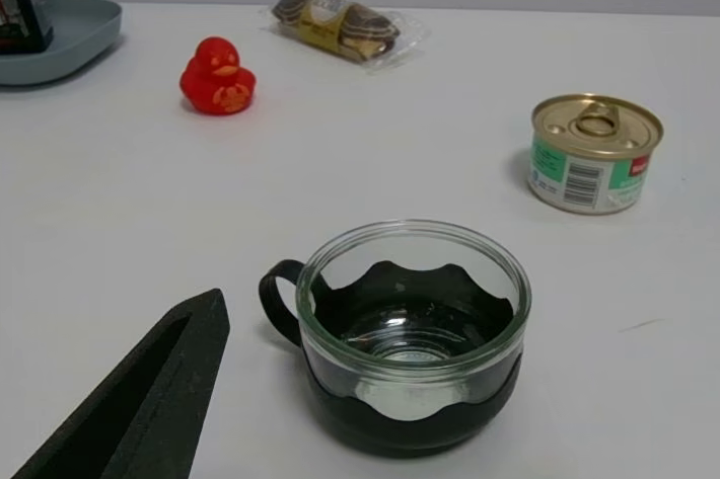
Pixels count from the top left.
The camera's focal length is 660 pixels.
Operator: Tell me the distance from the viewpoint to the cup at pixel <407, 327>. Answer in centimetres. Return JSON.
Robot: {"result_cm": 25.6}
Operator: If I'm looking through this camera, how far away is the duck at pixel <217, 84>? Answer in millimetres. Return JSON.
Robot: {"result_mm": 400}
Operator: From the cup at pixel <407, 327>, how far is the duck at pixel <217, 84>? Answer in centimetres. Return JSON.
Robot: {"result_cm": 24.0}
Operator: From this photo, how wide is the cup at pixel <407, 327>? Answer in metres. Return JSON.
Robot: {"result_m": 0.078}
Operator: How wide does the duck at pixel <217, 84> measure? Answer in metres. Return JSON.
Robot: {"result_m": 0.041}
